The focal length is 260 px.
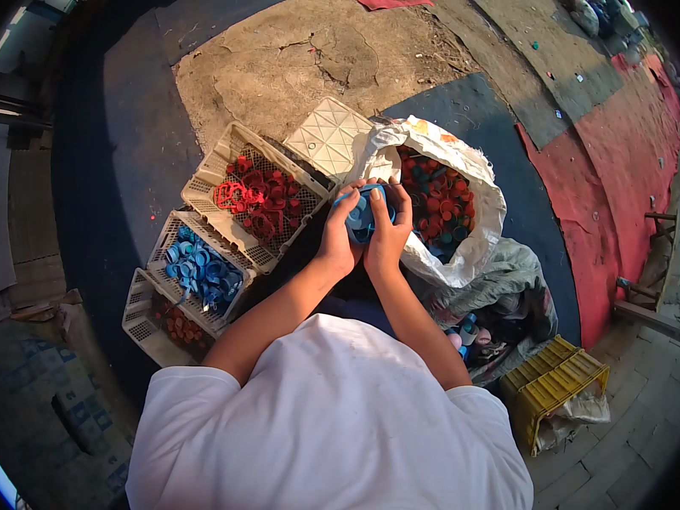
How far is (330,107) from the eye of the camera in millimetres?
1063

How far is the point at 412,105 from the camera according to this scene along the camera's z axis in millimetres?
1340

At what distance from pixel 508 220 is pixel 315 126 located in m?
1.299

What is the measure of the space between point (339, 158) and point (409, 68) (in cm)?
94.0

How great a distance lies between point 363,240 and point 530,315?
72.3 centimetres

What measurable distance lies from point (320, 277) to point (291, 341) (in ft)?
0.349

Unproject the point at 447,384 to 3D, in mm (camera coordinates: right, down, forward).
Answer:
(176, 207, 358)

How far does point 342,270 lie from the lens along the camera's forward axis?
410mm

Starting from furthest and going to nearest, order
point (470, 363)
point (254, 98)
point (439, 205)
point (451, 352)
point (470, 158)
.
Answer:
point (254, 98) → point (470, 363) → point (439, 205) → point (470, 158) → point (451, 352)

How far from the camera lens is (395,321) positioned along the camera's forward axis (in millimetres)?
404

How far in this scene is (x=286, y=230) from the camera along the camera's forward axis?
0.995 meters

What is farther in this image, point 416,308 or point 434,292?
point 434,292

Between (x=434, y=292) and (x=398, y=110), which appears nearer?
(x=434, y=292)

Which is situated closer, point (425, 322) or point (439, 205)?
point (425, 322)

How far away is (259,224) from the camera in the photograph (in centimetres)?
98.0

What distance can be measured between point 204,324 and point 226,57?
5.729 ft

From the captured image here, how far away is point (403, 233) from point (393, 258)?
1.65 inches

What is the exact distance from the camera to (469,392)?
1.023 feet

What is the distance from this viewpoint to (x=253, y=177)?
97.2cm

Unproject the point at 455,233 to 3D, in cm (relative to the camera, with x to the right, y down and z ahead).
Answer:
(30.8, -5.7, 64.9)

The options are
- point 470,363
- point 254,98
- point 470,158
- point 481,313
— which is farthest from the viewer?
point 254,98

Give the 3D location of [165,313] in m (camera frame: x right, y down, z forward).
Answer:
(-0.808, 0.275, 0.991)

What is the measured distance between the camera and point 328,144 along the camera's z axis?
109.0 cm
